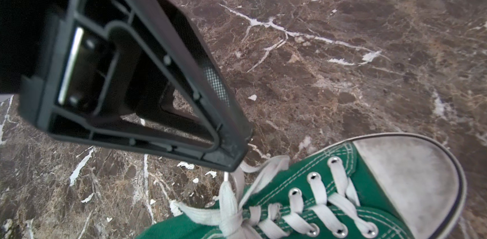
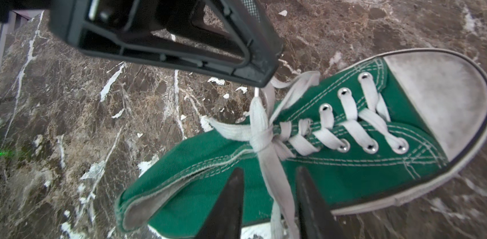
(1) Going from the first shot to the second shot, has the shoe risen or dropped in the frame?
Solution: risen
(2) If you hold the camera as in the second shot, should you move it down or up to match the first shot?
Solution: up
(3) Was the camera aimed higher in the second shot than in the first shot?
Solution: no
